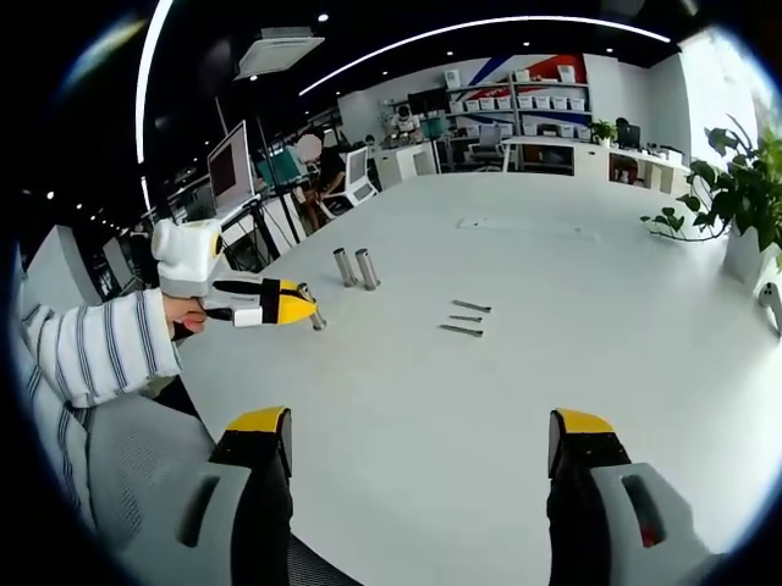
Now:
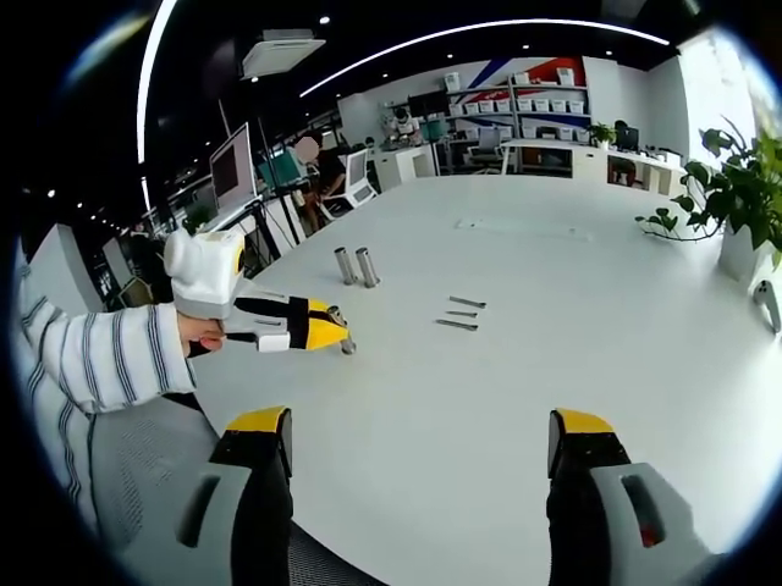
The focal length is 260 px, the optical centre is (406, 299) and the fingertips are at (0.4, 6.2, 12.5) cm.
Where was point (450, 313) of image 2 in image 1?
[454, 318]
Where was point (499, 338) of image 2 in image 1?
[502, 341]
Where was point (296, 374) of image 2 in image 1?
[293, 371]
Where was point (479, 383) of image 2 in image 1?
[484, 391]
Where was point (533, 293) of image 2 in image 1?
[538, 295]
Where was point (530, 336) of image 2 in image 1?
[537, 340]
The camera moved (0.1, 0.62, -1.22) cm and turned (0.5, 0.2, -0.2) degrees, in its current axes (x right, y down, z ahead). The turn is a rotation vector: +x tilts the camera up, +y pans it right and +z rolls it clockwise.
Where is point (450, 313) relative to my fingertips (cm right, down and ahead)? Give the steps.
Same point in image 1: (454, 318)
Lens distortion: small
With the camera's turn undone = (454, 318) rotated by (-0.5, -0.2, 0.2) degrees = (453, 320)
Shift in y = 320 - 313 = 7 px, too small to triangulate
Depth by eye ≈ 32.8 cm
Right of the camera = (x - centre x) * depth / focal length = (450 - 406) * 32.8 / 260 = 5.6 cm
Down from the camera = (y - centre y) * depth / focal length = (313 - 299) * 32.8 / 260 = 1.8 cm
From the fingertips = (right, down, depth) - fingertips = (5.6, 1.8, 32.8) - (0.4, 6.2, 12.5) = (5.2, -4.4, 20.3) cm
Between the fingers? no
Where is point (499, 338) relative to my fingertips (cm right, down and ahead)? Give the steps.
Same point in image 1: (502, 341)
Lens distortion: small
With the camera's turn undone = (502, 341) rotated by (-0.5, -0.2, 0.2) degrees = (501, 344)
Shift in y = 344 - 338 = 6 px, too small to triangulate
Depth by eye ≈ 27.5 cm
Right of the camera ≈ 10.3 cm
Down from the camera ≈ 4.4 cm
From the fingertips = (right, down, depth) - fingertips = (10.3, 4.4, 27.5) - (0.4, 6.2, 12.5) = (9.9, -1.8, 15.0) cm
Between the fingers? no
